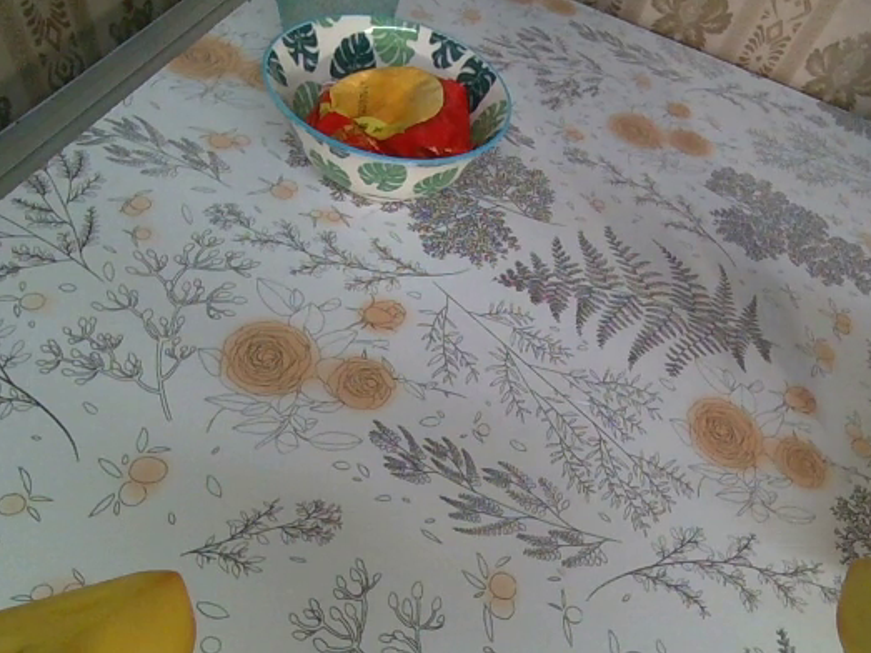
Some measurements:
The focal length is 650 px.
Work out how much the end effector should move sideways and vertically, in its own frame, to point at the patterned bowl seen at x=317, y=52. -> Left: 0.101 meters and up: 0.070 meters.
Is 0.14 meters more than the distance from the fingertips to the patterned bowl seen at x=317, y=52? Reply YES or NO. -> NO.
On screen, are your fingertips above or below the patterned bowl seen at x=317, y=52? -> Below.
